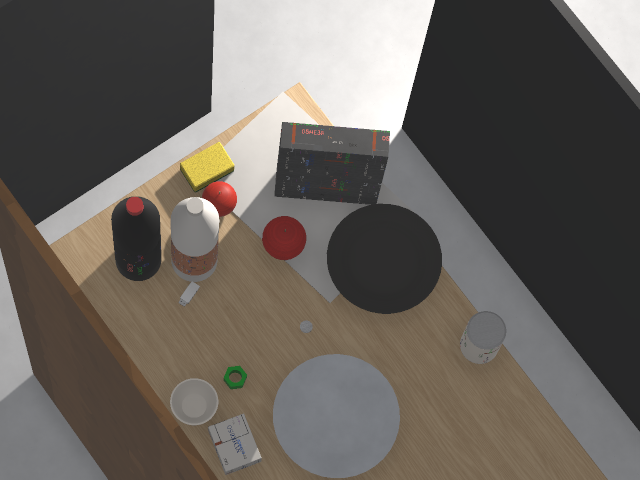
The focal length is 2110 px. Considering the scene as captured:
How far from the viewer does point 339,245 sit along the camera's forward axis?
4032mm

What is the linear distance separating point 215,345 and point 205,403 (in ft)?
0.378

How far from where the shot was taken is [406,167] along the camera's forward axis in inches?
194.82

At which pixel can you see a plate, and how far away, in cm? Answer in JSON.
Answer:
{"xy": [336, 416], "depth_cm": 393.9}

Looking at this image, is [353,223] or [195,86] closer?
[353,223]

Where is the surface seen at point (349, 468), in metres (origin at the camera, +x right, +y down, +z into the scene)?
(0.055, 0.423, 3.897)

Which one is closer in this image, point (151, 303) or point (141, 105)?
point (151, 303)

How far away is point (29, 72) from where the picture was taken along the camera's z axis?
13.385 feet

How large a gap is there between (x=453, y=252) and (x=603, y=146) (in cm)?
94.1

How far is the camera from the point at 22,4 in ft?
12.467

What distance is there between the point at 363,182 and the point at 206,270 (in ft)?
1.112

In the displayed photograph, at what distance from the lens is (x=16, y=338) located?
475.9 centimetres

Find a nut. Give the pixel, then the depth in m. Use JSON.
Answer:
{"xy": [230, 382], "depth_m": 3.931}

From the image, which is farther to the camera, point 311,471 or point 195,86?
point 195,86

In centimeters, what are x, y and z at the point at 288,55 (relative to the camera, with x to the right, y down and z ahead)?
(-7.5, -44.0, 502.1)

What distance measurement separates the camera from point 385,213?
4057 mm

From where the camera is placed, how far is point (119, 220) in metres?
3.769

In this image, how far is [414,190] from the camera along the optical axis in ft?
16.178

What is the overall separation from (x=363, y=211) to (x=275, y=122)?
25.5 cm
